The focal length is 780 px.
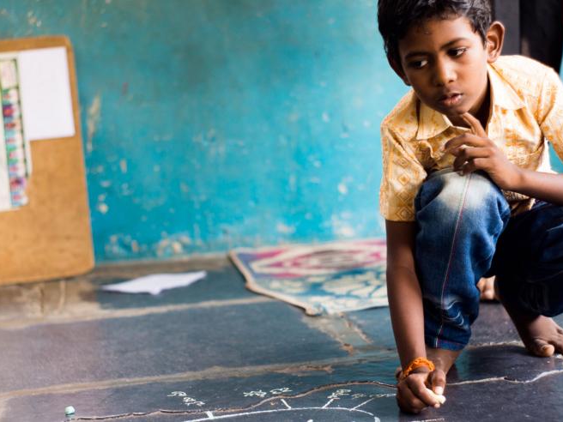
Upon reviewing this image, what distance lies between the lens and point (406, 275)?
146 cm

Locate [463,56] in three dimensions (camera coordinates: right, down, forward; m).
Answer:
(0.33, -0.28, 1.41)

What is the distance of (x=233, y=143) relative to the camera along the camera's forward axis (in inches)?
113

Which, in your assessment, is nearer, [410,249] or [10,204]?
[410,249]

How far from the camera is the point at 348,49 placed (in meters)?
2.87

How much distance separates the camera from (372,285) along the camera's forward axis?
2327mm

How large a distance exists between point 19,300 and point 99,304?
0.97 feet

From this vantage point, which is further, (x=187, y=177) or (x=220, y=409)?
(x=187, y=177)

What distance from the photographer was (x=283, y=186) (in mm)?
2914

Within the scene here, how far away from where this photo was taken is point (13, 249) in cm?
271

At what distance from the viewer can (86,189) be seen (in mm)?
2749

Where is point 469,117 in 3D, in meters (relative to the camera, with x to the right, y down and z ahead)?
(0.35, -0.17, 1.45)

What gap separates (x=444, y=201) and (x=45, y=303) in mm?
1453

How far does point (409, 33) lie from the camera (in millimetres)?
1398

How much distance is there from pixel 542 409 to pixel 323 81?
177cm

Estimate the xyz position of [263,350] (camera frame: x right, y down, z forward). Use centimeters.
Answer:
(-4, 32, 181)

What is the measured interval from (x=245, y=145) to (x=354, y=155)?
1.35 feet

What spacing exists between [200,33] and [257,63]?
0.23 m

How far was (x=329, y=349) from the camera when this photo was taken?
5.84ft

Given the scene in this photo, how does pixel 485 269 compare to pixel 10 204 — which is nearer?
pixel 485 269

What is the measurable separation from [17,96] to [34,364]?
1.20m
